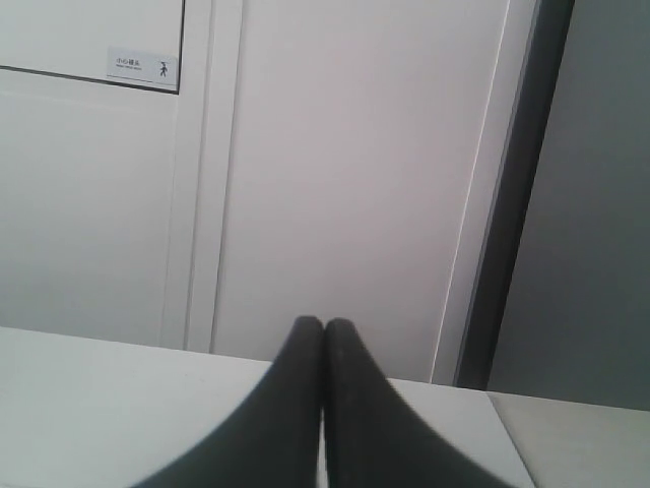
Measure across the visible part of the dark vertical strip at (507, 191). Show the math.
Actual span ~ 6.0 cm
Edges: (495, 189), (529, 196)
Span in the image = sqrt((529 - 495)**2 + (196 - 189)**2) = 35 px
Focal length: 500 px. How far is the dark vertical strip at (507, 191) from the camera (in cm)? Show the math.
Depth = focal length * actual span / span in the image = 500 * 6.0 / 35 = 85.7 cm
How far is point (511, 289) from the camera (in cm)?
92.4
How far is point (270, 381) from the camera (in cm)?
8.6
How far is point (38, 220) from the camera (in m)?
1.096
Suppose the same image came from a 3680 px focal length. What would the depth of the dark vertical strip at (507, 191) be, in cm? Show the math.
Depth = focal length * actual span / span in the image = 3680 * 6.0 / 35 = 630.9 cm
